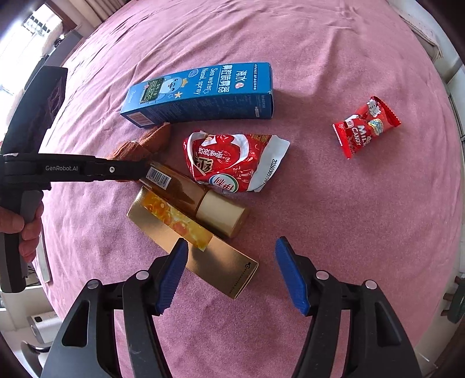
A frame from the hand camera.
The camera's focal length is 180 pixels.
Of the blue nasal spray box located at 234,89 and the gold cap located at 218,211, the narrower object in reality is the gold cap.
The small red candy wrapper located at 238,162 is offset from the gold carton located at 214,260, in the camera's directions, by 0.7 inches right, 3.0 inches up and 0.7 inches forward.
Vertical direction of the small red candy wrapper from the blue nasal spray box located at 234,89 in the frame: down
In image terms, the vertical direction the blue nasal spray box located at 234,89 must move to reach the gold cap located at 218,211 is down.
